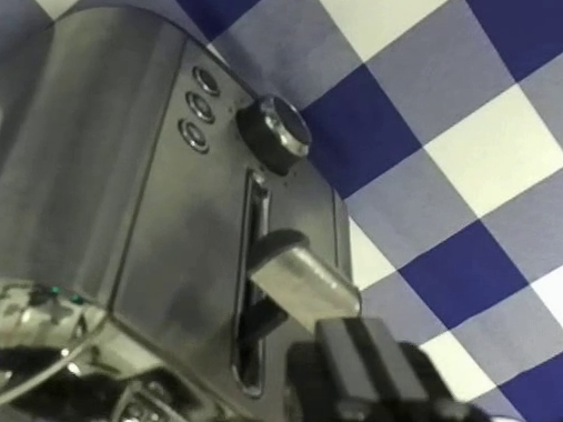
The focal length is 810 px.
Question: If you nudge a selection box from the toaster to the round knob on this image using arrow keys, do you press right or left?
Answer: Right

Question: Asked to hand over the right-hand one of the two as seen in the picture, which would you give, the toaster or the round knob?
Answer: The round knob

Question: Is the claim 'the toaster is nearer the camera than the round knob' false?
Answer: No

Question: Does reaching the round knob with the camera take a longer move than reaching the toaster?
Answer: Yes

